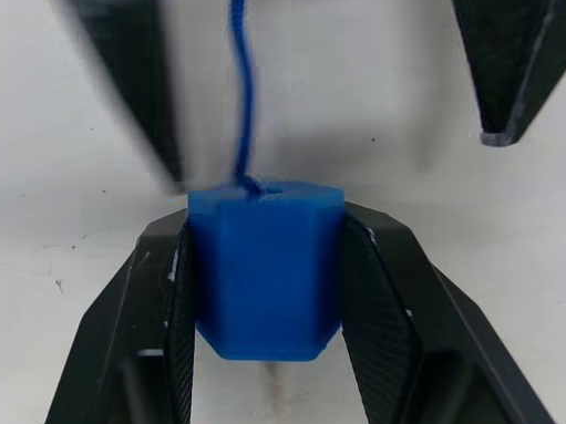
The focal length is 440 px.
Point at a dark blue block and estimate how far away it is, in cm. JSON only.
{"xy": [266, 287], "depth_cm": 8.0}
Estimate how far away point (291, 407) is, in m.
0.11
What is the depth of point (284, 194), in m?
0.08
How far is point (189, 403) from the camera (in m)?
0.07
